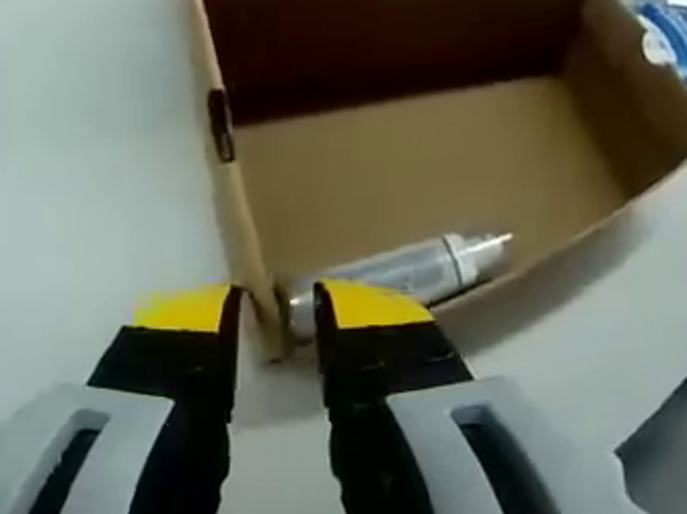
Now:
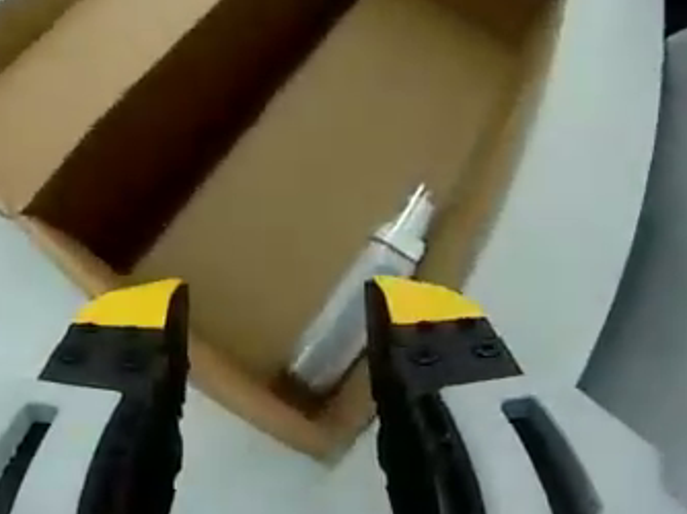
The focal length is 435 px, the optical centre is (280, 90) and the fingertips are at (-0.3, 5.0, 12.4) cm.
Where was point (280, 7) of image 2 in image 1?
[471, 22]
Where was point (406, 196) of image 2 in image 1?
[490, 232]
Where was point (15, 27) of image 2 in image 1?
out of view
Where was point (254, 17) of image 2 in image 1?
[446, 9]
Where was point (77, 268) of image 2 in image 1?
[210, 61]
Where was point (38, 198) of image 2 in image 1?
out of view
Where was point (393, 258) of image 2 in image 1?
[451, 266]
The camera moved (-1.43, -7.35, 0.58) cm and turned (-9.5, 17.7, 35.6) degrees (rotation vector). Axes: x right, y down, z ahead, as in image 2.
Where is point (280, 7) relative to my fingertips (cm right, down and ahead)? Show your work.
Match in image 1: (471, 22)
Lens distortion: too large to triangulate
Depth by eye ≈ 25.5 cm
Right of the camera = (x - centre x) * depth / focal length = (280 - 280) * 25.5 / 435 = 0.0 cm
Down from the camera = (y - centre y) * depth / focal length = (7 - 90) * 25.5 / 435 = -4.9 cm
From the fingertips = (right, down, depth) - fingertips = (0.0, -4.9, 25.5) - (-0.3, 5.0, 12.4) = (0.3, -9.9, 13.1) cm
Is that point where the fingertips would close? no
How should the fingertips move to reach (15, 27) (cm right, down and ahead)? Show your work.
Match in image 1: out of view, so can't triangulate
Depth by eye ≈ 26.1 cm
Right of the camera ≈ -18.5 cm
Down from the camera ≈ -4.4 cm
From the fingertips = (right, down, depth) - fingertips = (-18.5, -4.4, 26.1) - (-0.3, 5.0, 12.4) = (-18.2, -9.4, 13.7) cm
Is that point where the fingertips would close? no
